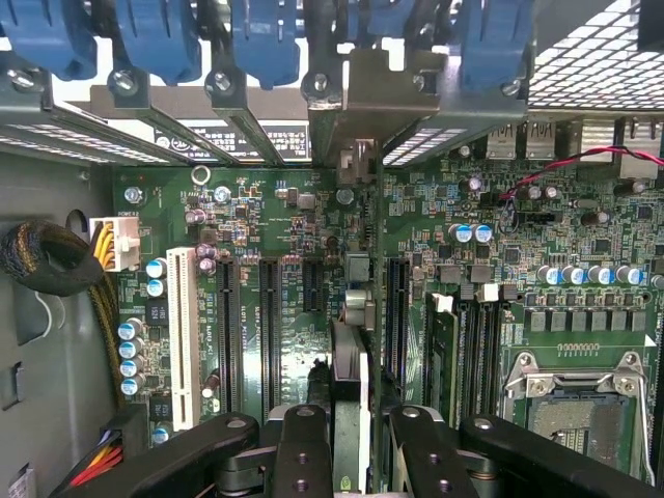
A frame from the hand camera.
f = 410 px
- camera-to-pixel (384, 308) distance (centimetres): 19.8
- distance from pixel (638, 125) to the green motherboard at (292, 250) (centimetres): 15.8
